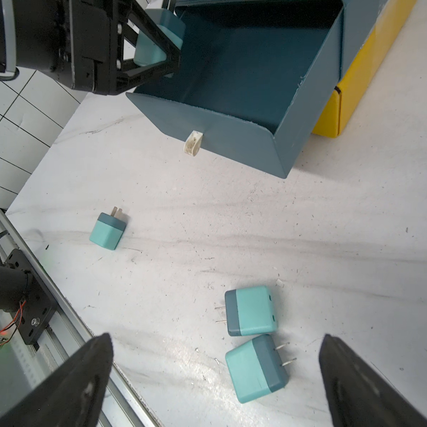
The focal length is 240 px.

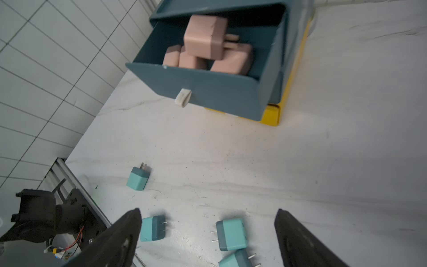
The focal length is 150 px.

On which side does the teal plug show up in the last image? left
